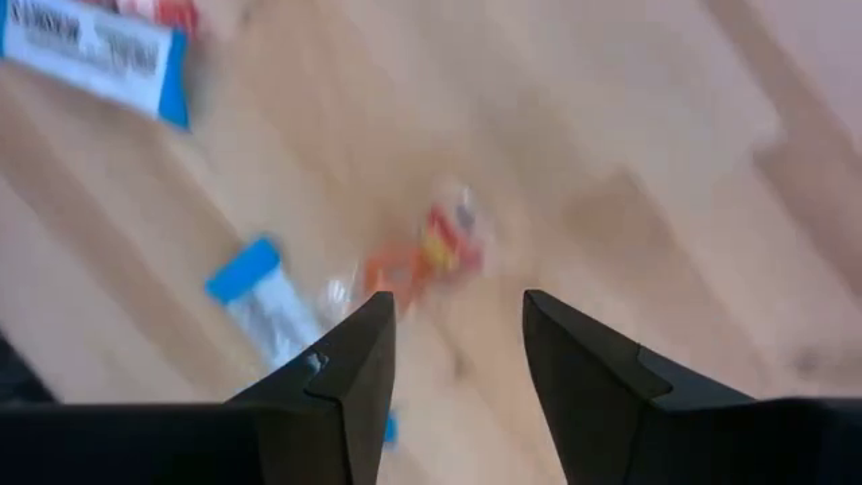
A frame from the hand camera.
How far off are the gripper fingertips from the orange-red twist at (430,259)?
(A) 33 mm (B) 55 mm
B
